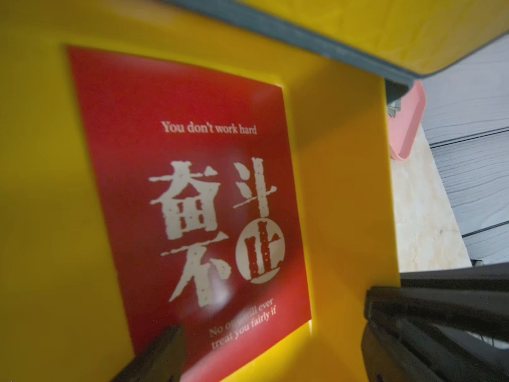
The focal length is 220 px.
> How far ahead of the fingertips is the pink tray near (405, 123), measured along the gripper's pointing direction (mm)?
360
> Relative to the gripper's current aim, how far over and up or down is the pink tray near (405, 123) (mm)? Count right and up as positive.
+252, +35
